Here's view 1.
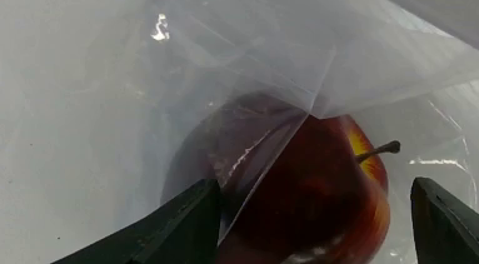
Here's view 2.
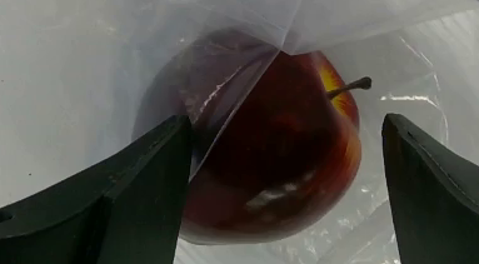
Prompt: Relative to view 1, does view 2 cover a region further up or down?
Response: Down.

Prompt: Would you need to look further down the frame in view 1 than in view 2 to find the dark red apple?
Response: Yes.

